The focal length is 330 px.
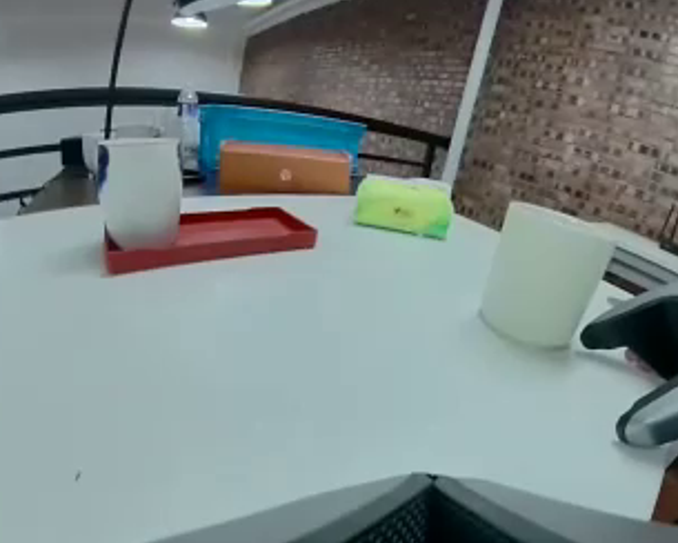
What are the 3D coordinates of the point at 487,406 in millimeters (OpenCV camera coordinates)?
(82, 76, 166)

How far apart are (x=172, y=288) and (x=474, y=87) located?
2.512 m

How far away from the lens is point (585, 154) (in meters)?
1.627

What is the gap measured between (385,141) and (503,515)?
3.196 m

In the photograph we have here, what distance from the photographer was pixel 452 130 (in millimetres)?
2468

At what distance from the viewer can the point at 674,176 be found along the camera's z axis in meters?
1.207

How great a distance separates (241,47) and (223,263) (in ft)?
20.993

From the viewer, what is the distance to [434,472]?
4.98 inches

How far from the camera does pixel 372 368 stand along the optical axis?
0.193m

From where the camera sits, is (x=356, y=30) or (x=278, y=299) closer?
(x=278, y=299)

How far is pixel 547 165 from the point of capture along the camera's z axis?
6.039 feet

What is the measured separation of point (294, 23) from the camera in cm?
446.2

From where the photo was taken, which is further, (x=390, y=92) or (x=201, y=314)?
(x=390, y=92)

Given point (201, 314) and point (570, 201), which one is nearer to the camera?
point (201, 314)

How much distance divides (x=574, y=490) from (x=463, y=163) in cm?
261.2

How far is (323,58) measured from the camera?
3.893m

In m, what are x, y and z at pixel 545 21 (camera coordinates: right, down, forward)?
(1.241, -1.735, 1.714)

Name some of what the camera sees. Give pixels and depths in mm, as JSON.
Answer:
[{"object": "ribbed cup", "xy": [545, 272], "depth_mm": 205}]
